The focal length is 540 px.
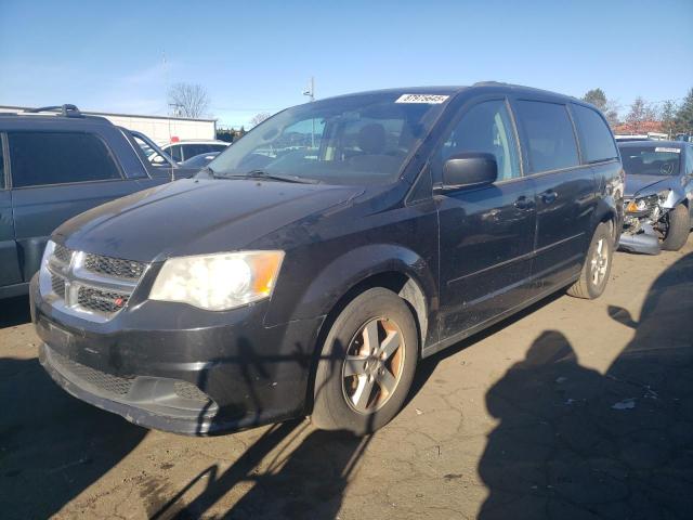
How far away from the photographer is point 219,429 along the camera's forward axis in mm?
2312

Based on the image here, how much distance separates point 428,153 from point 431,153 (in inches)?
1.0

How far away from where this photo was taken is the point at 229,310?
2.28 meters

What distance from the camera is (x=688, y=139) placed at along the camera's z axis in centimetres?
2686

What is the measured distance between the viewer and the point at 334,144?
3.58m

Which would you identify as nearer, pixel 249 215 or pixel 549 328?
pixel 249 215

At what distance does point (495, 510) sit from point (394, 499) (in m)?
0.43

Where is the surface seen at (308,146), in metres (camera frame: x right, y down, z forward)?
(-0.26, -0.78, 3.69)

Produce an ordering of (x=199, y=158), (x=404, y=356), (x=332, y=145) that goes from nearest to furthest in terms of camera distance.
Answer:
(x=404, y=356), (x=332, y=145), (x=199, y=158)

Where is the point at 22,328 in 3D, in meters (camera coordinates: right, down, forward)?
(-2.75, 0.58, 4.55)

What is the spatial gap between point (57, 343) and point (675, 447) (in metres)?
3.15

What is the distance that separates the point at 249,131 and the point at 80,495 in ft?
9.15

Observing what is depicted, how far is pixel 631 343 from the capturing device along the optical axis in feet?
13.8

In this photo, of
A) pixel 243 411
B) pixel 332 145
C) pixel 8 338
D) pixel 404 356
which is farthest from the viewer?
pixel 8 338

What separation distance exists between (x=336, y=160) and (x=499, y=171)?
1.17m

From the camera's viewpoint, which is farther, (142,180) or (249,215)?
(142,180)

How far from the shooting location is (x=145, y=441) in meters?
2.84

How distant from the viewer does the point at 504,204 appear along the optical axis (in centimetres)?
356

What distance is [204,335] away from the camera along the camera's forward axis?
88.2 inches

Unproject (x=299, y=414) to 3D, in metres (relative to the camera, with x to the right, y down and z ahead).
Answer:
(-0.22, 0.73, 2.55)

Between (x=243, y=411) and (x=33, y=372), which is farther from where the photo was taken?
(x=33, y=372)

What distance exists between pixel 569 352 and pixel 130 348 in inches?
124

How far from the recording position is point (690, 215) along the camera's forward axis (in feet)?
26.4
